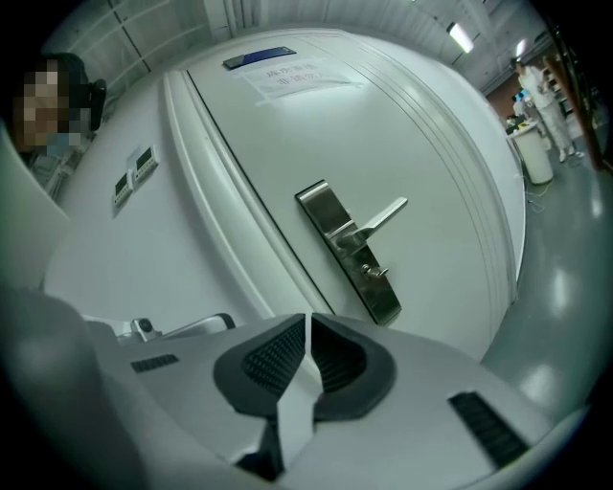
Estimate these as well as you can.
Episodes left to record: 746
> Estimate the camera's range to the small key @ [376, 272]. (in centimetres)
26.8 cm.
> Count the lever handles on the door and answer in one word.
One
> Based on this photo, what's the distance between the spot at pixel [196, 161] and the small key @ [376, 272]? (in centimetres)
44.4 cm.
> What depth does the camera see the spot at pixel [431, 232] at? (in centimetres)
30.8 cm.
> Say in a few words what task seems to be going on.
Opening or unlocking a door
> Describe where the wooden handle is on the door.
The door's handle isn't wooden; it is silver metal, mounted on a long metal plate.
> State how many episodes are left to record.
There are 746 episodes left to record.
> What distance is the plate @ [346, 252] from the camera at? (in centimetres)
26.4 cm.
